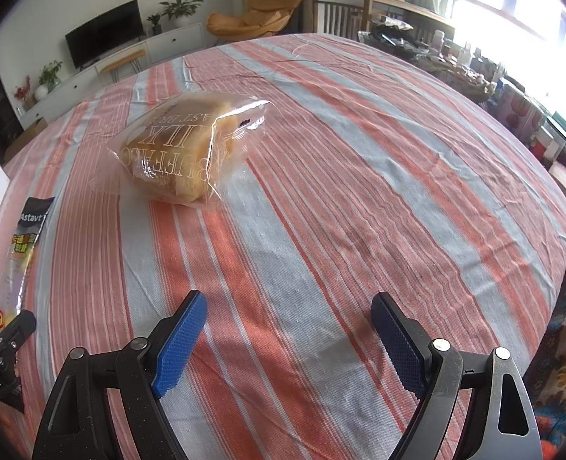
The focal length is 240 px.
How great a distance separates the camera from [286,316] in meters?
0.115

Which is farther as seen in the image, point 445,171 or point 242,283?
point 445,171

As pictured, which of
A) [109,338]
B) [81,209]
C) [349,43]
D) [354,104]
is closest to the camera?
[109,338]

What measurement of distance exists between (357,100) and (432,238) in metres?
0.188

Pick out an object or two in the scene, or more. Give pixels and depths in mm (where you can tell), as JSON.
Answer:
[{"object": "bread", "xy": [187, 147], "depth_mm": 124}, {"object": "candy packet", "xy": [20, 253]}]

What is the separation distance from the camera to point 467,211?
149 millimetres

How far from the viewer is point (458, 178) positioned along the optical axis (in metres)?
0.169

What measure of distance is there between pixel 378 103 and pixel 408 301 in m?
0.228

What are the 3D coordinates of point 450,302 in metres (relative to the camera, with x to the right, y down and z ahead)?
(0.100, 0.043, 0.113)

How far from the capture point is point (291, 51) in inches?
14.40

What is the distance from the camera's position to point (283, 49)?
0.377 m

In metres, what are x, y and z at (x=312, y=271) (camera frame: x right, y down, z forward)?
(0.016, 0.023, 0.129)

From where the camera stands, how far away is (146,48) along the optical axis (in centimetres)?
165.9

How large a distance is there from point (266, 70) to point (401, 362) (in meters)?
0.374

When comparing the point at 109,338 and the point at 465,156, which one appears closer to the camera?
the point at 109,338

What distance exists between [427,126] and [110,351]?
0.343 meters

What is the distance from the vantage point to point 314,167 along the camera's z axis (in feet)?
0.572

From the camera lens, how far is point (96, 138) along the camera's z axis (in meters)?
0.231
